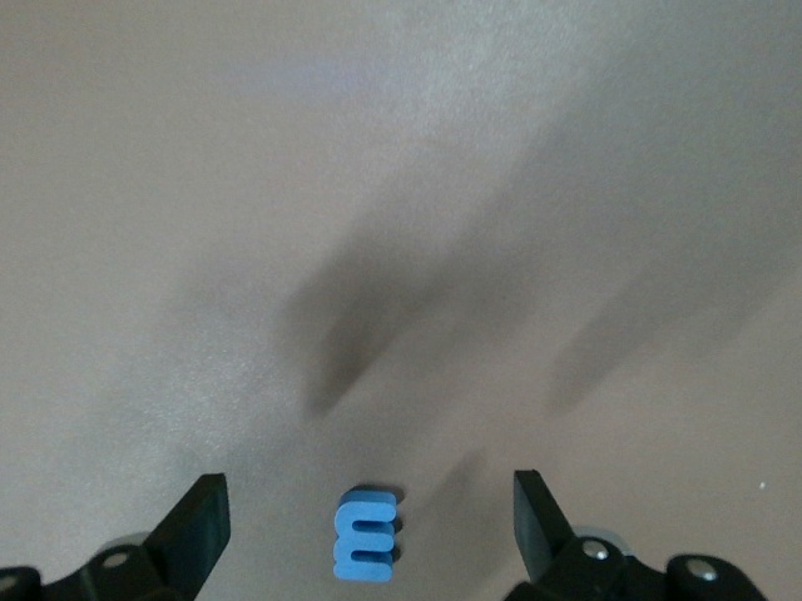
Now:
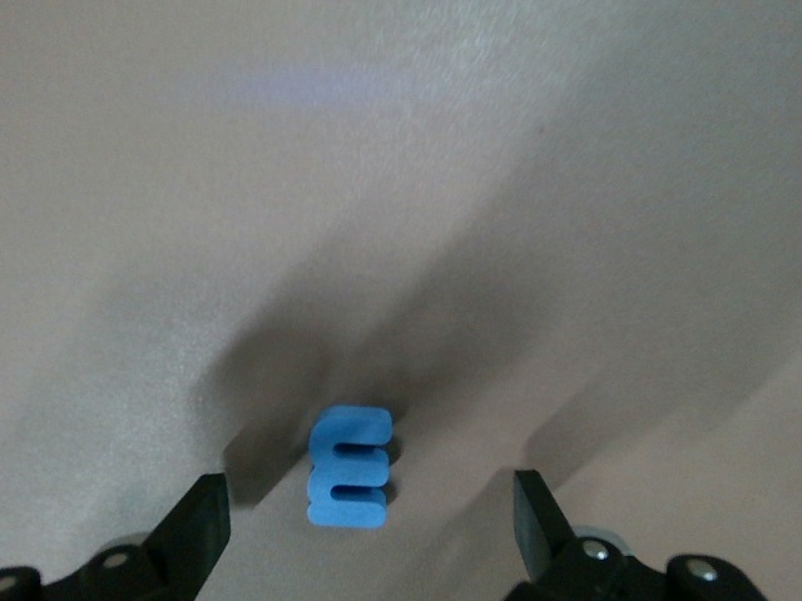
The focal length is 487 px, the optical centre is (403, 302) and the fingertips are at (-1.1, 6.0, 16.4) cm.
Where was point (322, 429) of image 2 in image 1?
[344, 509]
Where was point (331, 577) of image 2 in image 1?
out of view
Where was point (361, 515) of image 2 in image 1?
[374, 572]
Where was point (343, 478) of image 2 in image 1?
[360, 546]
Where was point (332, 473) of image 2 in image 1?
[352, 542]
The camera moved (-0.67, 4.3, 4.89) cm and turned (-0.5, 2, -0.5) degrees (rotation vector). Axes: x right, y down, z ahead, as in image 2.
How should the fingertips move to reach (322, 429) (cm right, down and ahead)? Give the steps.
In image 1: (344, 509)
Lens distortion: small
Without the rotation = (344, 509) rotated by (0.5, -2, 0.5) degrees = (325, 504)
Parallax in y = 504 - 429 = 75 px
Pixels from centre = 504 - 302 = 202 px
Depth = (focal length · move down - pixels from centre · move ahead) / parallax = (487 · 4.3 - 202 · 4.89) / 75 = (2094.1 - 987.78) / 75 = 1106.32 / 75 = 14.8 cm
Right of the camera = (x - centre x) · depth / focal length = (322 - 403) · 14.8 / 487 = -2.5 cm
Down from the camera = (y - centre y) · depth / focal length = (429 - 302) · 14.8 / 487 = 3.9 cm
Offset = (right, down, depth) - fingertips = (-2.5, 3.9, 14.8) - (-1.1, 6.0, 16.4) = (-1.4, -2.1, -1.6) cm
Is that point where the fingertips would close? no
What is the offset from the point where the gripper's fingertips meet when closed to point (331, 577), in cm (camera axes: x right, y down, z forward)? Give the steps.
In image 1: out of view, so can't triangulate
Depth by eye ≈ 16.0 cm
Right of the camera ≈ -2.4 cm
Down from the camera ≈ 9.2 cm
Offset = (right, down, depth) - fingertips = (-2.4, 9.2, 16.0) - (-1.1, 6.0, 16.4) = (-1.3, 3.2, -0.4) cm
Is that point where the fingertips would close? no
